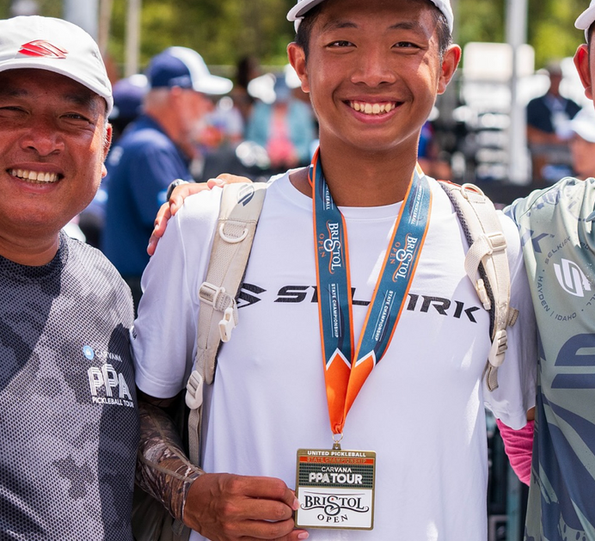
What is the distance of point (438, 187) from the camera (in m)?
2.70

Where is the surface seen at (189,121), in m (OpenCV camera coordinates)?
(-0.74, -1.02, 7.23)

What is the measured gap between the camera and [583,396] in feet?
7.72

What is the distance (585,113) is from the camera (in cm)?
762

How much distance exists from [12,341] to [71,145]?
0.50m

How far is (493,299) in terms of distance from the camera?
2472 millimetres

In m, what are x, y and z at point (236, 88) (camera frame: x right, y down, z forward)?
(-0.84, -2.52, 14.54)

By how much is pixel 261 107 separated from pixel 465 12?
21.6 meters

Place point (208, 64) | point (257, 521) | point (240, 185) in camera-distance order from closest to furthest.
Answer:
point (257, 521) < point (240, 185) < point (208, 64)

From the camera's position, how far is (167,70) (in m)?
7.20

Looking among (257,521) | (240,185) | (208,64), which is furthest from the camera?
(208,64)

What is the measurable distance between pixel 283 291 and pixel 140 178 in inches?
158

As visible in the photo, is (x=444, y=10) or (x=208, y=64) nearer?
(x=444, y=10)

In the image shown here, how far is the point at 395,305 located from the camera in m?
2.43

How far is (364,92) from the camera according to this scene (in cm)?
247

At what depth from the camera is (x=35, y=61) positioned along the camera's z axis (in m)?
2.41

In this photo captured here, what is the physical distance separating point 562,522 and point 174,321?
3.43ft

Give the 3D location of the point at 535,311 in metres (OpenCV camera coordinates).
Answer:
(0.59, 0.10, 2.55)

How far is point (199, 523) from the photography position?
7.81ft

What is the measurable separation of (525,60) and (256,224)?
53.1ft

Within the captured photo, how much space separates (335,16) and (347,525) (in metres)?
1.20

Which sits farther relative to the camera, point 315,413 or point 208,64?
point 208,64
